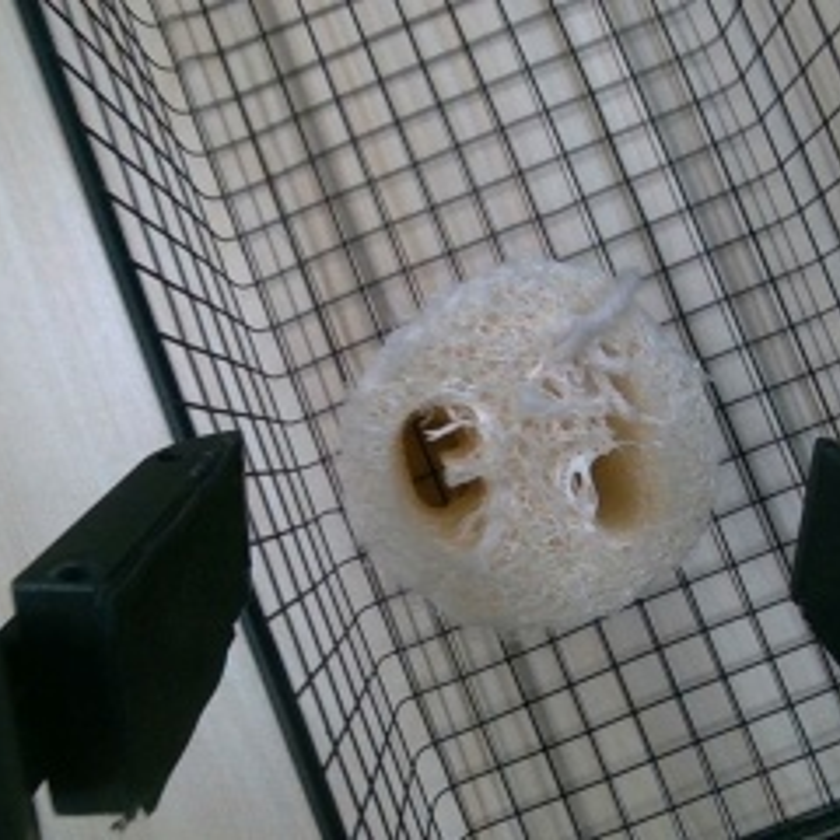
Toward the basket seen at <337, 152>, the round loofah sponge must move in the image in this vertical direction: up.
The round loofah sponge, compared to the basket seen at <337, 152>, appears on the right side in the image.
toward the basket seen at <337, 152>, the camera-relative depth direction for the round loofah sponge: farther
